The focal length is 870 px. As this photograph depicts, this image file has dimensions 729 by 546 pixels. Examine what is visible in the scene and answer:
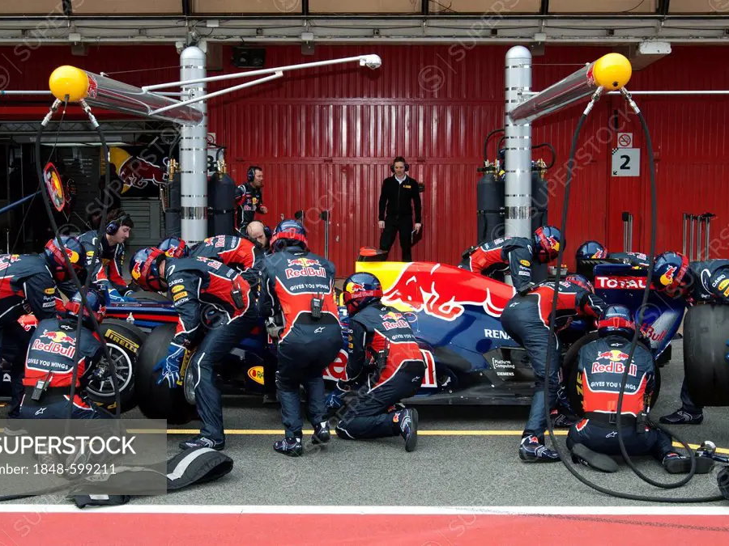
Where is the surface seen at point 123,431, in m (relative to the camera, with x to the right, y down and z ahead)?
(-1.65, 1.08, 5.92)

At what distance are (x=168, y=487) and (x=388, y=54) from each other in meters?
11.4

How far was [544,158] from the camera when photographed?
51.1 feet

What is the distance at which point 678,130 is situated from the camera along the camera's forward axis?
1571cm

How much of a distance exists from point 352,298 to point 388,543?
232 centimetres

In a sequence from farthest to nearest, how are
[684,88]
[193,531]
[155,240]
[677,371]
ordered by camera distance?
[155,240] > [684,88] > [677,371] > [193,531]

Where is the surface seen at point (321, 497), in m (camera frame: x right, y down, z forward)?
(-0.25, 1.34, 5.18)

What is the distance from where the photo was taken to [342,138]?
50.7ft

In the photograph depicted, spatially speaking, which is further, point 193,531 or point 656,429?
point 656,429

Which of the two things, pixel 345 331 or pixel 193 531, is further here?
pixel 345 331

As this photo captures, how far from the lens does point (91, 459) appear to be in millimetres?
5578

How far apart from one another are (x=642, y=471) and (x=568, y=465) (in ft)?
2.25

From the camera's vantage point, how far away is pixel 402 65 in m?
15.3

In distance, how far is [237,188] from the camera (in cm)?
1167

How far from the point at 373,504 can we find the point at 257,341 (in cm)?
204

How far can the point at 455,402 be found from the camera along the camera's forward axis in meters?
6.60

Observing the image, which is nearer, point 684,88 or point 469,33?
point 469,33

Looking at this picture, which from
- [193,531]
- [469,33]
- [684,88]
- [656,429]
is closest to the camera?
[193,531]

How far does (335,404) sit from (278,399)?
1.68 feet

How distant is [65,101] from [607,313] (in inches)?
150

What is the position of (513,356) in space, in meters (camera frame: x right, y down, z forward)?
(1.16, 0.65, 6.80)

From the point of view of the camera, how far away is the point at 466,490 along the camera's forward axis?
17.5ft

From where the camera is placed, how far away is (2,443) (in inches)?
234
